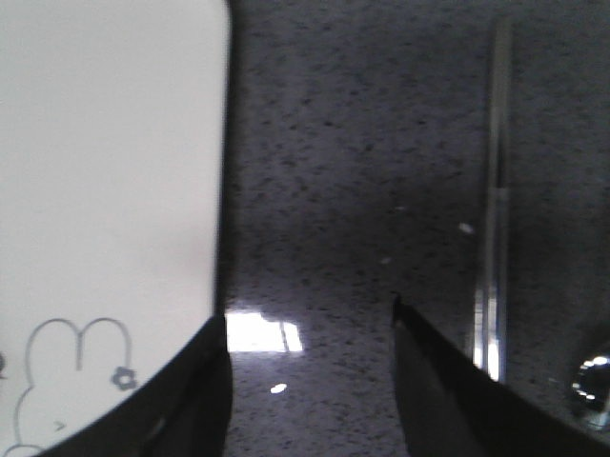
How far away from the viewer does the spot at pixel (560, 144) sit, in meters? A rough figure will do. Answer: Roughly 0.21m.
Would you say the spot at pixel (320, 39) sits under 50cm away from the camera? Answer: yes
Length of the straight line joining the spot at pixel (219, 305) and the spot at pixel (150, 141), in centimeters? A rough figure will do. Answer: It comes to 8cm.
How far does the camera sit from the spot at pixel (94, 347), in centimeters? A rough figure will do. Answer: Depth: 21cm.
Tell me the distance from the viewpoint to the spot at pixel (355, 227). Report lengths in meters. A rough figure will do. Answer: Looks like 0.21m.
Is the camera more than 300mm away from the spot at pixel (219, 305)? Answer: no
